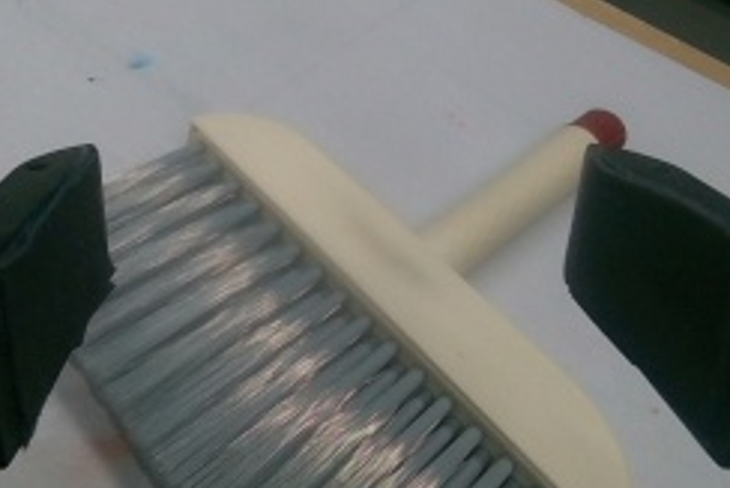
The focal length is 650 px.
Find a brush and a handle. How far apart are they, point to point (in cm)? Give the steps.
Brush: pixel (324, 390), depth: about 17.1 cm
Handle: pixel (537, 184), depth: about 26.4 cm
Offset in the image plane: about 10.5 cm
Depth offset = 26.4 - 17.1 = 9.3 cm
Straight-line distance = sqrt(offset in the image plane^2 + depth offset^2) = sqrt(10.5^2 + 9.3^2) = 14.0 cm
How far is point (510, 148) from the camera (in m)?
0.29
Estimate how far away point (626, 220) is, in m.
0.08
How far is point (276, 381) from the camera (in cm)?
17.0
